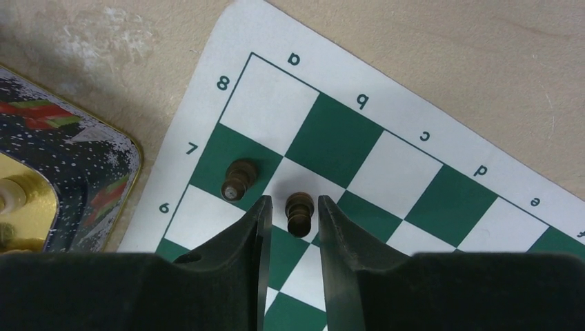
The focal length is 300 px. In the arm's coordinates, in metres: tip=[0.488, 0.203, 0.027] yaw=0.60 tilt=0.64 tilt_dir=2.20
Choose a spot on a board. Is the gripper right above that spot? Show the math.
Board: pixel (289, 106)
Where the gripper would land: (294, 199)
Offset right in the picture ≈ -0.002 m
Offset up in the picture ≈ 0.046 m
Picture right, in the arm's axes = (cos(yaw), sin(yaw)) = (cos(0.60), sin(0.60)) = (0.825, 0.565)
Picture up, in the arm's axes = (-sin(yaw), cos(yaw)) = (-0.565, 0.825)
Move = offset right * picture right + offset up * picture up = -0.002 * (0.825, 0.565) + 0.046 * (-0.565, 0.825) = (-0.028, 0.037) m
New position = tip + move = (0.488, 0.203) + (-0.028, 0.037) = (0.460, 0.240) m
Length of the move = sqrt((-0.028)^2 + 0.037^2) = 0.046 m
Lined up (within 0.02 m)? 0.046 >= 0.02, so no
